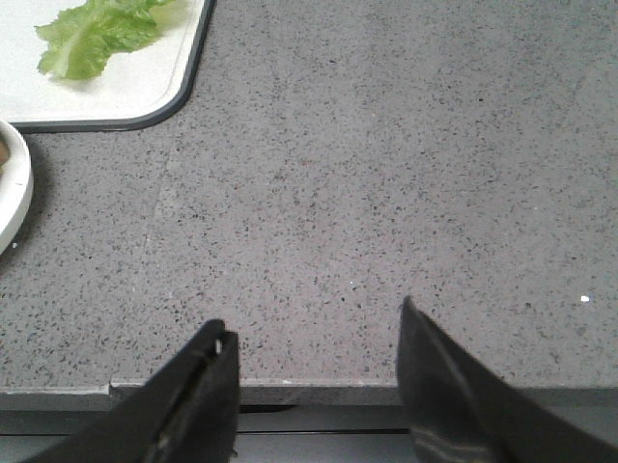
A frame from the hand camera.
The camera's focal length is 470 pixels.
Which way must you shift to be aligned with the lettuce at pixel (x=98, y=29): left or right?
Left, as far as I can tell.

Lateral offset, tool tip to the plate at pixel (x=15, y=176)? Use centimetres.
Best guess: 20.9 centimetres left.

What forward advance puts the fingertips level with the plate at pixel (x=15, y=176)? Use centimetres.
About 22.8 centimetres along the axis.

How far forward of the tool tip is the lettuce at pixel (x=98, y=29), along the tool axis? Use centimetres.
35.3 centimetres more.

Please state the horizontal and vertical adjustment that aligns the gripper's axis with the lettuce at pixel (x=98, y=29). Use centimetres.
Move the gripper 18.8 centimetres left and 8.0 centimetres up.

